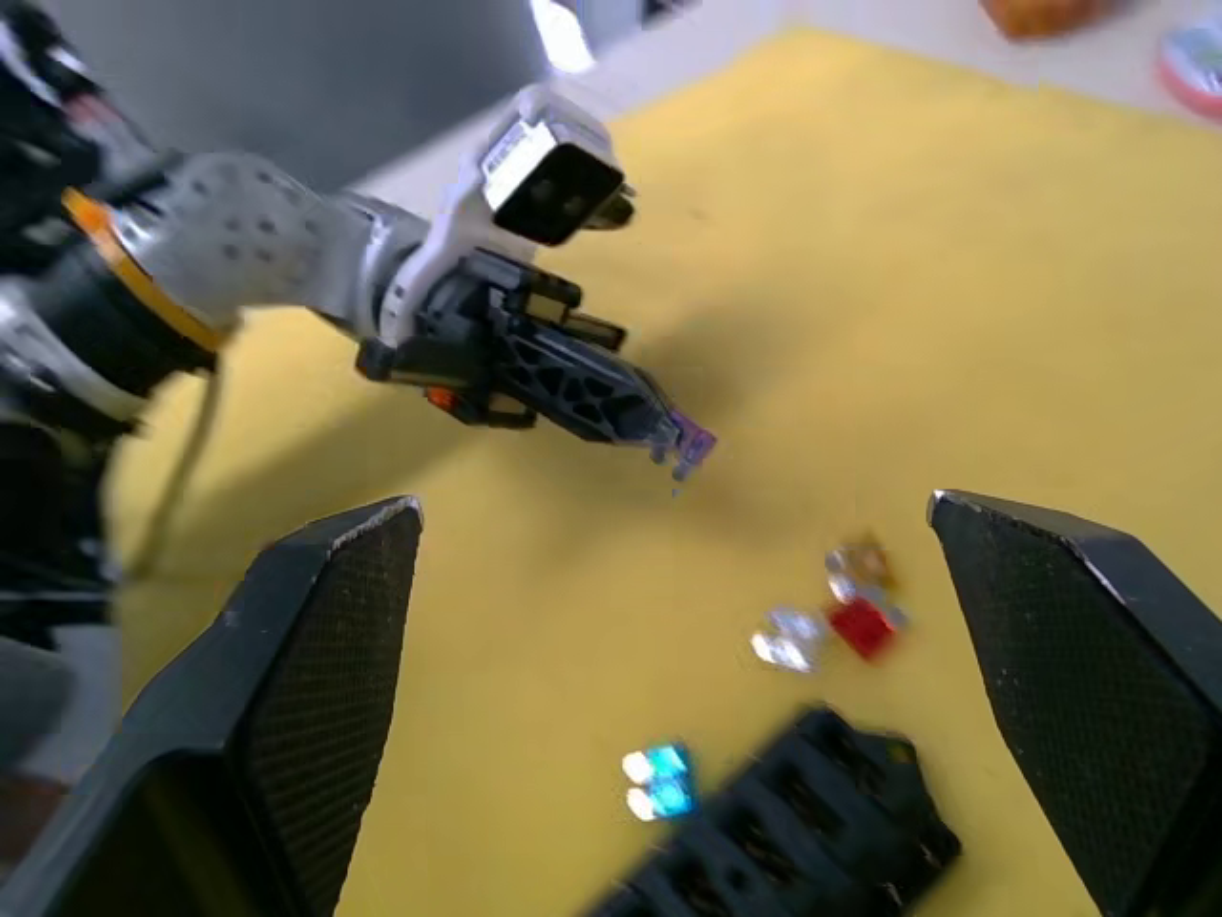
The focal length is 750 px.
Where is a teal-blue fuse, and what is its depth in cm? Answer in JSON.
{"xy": [653, 774], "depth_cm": 22.5}
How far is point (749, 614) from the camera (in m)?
0.251
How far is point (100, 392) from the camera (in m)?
0.296
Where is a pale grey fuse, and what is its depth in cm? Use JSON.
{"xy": [787, 640], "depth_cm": 24.1}
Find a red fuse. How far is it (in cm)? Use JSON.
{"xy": [860, 625], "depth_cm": 23.5}
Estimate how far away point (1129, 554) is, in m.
0.072
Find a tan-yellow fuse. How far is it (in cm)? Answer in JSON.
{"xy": [863, 564], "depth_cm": 24.8}
